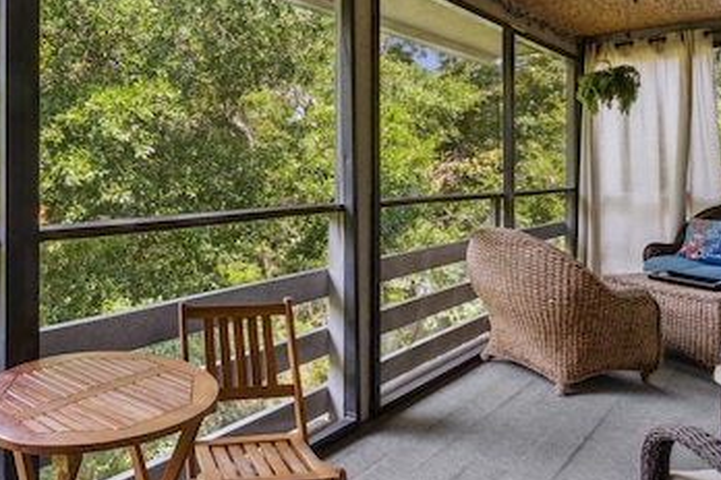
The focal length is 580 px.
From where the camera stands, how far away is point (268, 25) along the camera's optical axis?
520 cm

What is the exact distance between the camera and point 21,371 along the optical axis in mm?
1447

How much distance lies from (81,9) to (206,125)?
4.47 ft

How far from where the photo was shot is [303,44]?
17.7 ft

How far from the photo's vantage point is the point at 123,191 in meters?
4.18

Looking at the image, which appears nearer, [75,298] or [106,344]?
[106,344]

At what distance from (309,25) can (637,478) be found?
4.28 m

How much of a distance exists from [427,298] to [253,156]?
1.99m

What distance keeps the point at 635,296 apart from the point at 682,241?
7.57 feet

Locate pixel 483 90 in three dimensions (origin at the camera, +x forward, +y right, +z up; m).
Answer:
(7.31, 1.43, 1.85)

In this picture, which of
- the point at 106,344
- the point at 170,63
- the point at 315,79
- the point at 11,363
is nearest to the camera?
the point at 11,363

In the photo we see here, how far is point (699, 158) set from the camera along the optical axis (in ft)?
19.0

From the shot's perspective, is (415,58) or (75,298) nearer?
(75,298)

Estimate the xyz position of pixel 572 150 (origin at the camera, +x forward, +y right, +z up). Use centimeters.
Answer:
(623, 203, 93)

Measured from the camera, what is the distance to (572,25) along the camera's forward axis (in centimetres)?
560

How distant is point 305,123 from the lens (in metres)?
5.37

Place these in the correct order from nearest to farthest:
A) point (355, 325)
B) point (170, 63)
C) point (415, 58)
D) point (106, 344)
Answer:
point (106, 344)
point (355, 325)
point (170, 63)
point (415, 58)

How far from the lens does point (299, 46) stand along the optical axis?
539cm

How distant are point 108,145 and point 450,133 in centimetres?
422

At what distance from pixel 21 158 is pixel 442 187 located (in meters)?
5.89

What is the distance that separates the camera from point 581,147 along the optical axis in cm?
622

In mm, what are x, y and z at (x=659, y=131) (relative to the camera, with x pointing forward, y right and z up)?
(5837, 2630, 1029)

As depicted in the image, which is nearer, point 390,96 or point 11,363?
point 11,363
